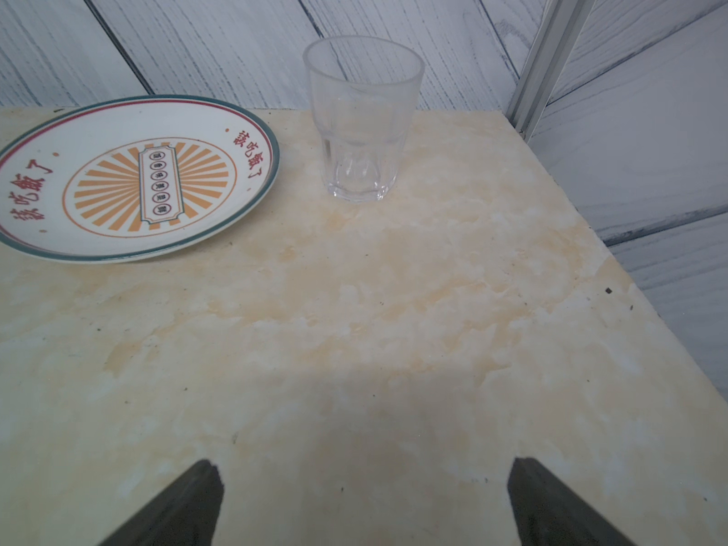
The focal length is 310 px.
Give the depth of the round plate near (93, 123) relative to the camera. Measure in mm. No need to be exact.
256
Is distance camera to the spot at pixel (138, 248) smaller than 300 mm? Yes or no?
Yes
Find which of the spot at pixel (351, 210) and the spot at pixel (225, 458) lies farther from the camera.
spot at pixel (351, 210)
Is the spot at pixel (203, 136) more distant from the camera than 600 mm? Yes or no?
No
